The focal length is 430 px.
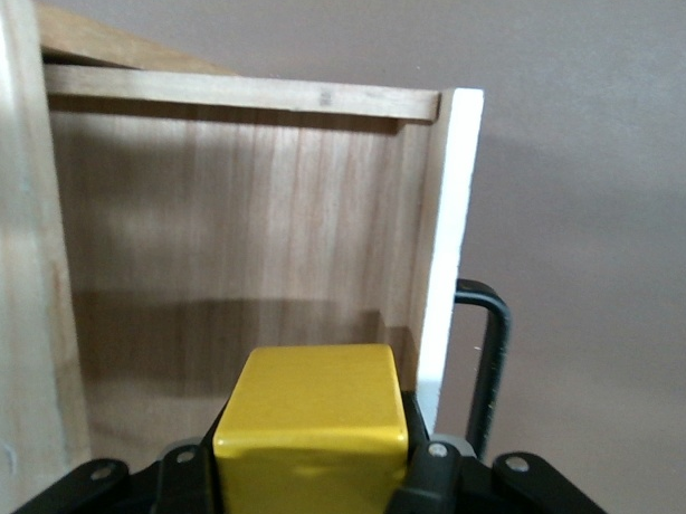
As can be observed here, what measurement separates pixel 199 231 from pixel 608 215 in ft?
0.92

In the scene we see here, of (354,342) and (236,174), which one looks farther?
(354,342)

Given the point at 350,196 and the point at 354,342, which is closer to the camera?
the point at 350,196

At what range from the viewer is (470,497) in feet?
0.34

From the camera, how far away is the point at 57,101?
0.529ft

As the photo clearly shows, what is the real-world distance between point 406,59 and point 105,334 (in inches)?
9.72

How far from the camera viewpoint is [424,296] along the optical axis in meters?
0.16

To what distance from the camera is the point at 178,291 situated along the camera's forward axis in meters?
0.20

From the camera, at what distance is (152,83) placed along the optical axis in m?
0.15

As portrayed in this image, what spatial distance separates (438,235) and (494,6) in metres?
0.21

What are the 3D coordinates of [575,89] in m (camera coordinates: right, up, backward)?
(0.158, 0.113, -0.287)

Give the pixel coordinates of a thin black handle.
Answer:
(489,353)

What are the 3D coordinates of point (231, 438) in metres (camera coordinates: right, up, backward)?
(-0.030, -0.049, -0.117)

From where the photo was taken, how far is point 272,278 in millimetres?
203

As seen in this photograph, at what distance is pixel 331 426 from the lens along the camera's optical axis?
120mm

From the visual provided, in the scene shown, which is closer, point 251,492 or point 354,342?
point 251,492

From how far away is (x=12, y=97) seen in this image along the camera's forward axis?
0.11m

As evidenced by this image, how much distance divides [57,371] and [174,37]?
259 mm
